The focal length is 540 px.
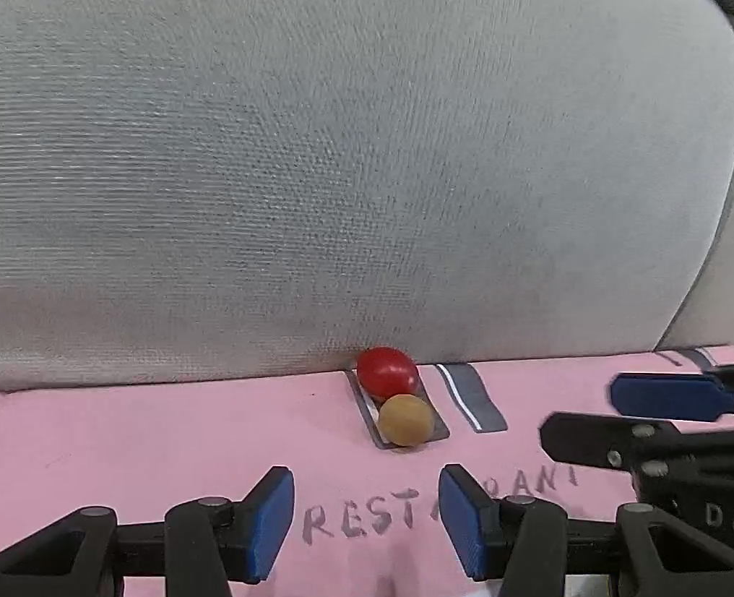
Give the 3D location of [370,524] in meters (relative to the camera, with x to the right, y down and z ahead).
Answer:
(0.001, 0.101, 0.229)

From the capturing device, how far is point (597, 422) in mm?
169

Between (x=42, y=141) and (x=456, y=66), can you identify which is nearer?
(x=42, y=141)

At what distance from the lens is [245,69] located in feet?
0.674

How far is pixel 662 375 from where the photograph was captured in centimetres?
19.1

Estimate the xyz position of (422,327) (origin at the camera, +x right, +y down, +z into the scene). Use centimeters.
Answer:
(3.2, 1.7, 30.8)

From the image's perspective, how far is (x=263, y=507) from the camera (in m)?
0.107

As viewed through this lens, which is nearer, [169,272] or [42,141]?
[42,141]

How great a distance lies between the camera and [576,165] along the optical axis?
0.289 m

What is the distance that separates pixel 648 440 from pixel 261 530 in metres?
0.117

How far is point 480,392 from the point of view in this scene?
31.9 cm

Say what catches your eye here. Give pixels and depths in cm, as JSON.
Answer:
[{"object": "pink cloth", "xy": [75, 439], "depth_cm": 22.1}, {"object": "small brown round fruit", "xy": [405, 421], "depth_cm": 26.3}, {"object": "small red fruit", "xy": [387, 371], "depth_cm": 28.2}]

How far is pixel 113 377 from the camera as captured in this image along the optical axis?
25.1 cm

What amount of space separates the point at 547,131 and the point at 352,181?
113mm

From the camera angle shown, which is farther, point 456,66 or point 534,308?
point 534,308

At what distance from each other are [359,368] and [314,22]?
176 millimetres

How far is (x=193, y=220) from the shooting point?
228 millimetres

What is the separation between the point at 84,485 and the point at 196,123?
6.41 inches
